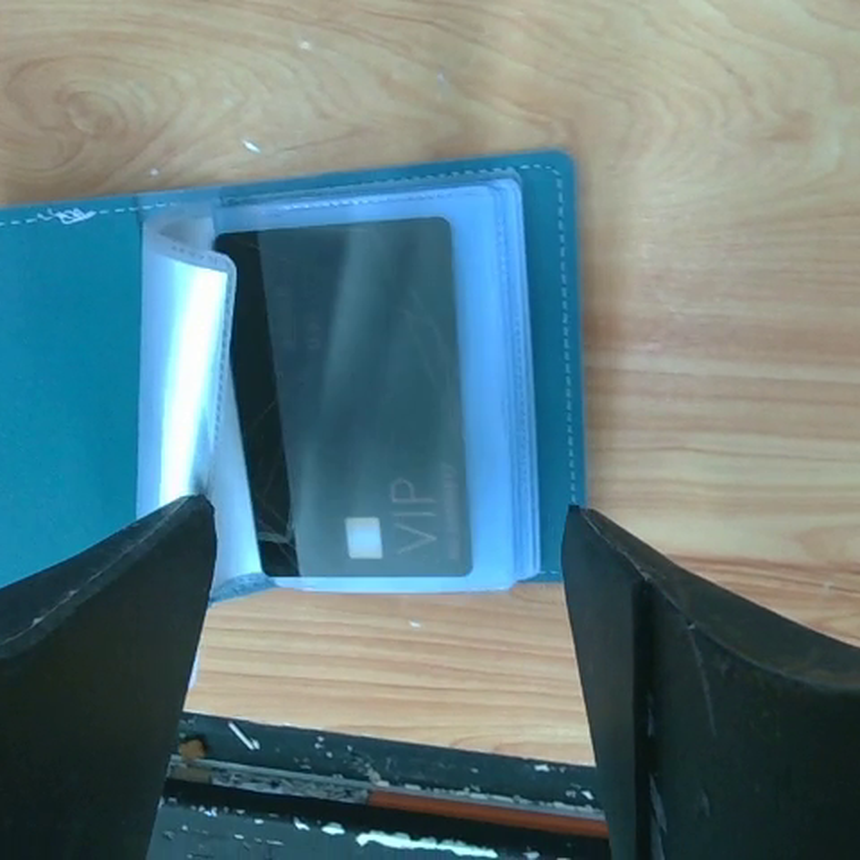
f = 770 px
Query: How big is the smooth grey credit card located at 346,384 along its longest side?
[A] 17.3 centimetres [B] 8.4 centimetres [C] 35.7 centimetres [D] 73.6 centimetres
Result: [B] 8.4 centimetres
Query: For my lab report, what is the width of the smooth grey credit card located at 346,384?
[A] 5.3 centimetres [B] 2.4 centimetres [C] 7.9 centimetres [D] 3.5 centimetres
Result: [A] 5.3 centimetres
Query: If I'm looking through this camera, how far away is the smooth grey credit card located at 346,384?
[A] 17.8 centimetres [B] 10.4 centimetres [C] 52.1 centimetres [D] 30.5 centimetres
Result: [A] 17.8 centimetres
